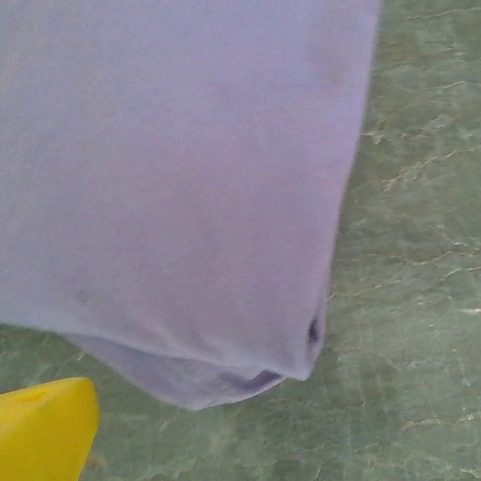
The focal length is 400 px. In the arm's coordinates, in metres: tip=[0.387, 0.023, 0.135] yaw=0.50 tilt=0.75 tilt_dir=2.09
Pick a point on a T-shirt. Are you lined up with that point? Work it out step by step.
T-shirt: pixel (159, 180)
Spot straight below the gripper: (294, 379)
Error right in the image ≈ -0.056 m
Error up in the image ≈ 0.079 m
Image right, in the arm's axes = (cos(yaw), sin(yaw)) = (cos(0.50), sin(0.50)) = (0.878, 0.479)
Image up, in the arm's axes = (-sin(yaw), cos(yaw)) = (-0.479, 0.878)
Move = error right × image right + error up × image up = -0.056 × (0.878, 0.479) + 0.079 × (-0.479, 0.878) = (-0.087, 0.043) m
New position = tip + move = (0.387, 0.023) + (-0.087, 0.043) = (0.300, 0.066) m
Length of the move = √((-0.087)² + 0.043²) = 0.097 m
Lined up (within 0.02 m)? 0.097 ≥ 0.02, so no
